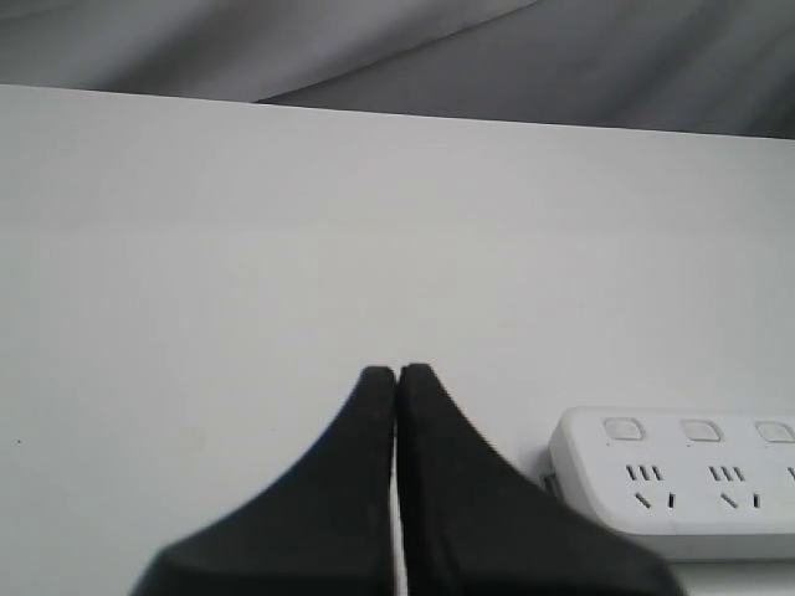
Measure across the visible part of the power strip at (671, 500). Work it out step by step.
Physical size ~ 7.0 cm
Endpoints: (671, 411), (671, 560)
Size in pixels = 560 - 411 = 149 px
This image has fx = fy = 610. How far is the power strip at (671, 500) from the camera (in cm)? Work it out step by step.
Depth = focal length * physical size / size in pixels = 610 * 7.0 / 149 = 28.7 cm
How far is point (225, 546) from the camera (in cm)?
5.9
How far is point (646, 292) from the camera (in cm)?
44.1
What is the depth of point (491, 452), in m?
0.08
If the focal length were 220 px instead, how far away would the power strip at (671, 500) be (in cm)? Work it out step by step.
Depth = focal length * physical size / size in pixels = 220 * 7.0 / 149 = 10.3 cm
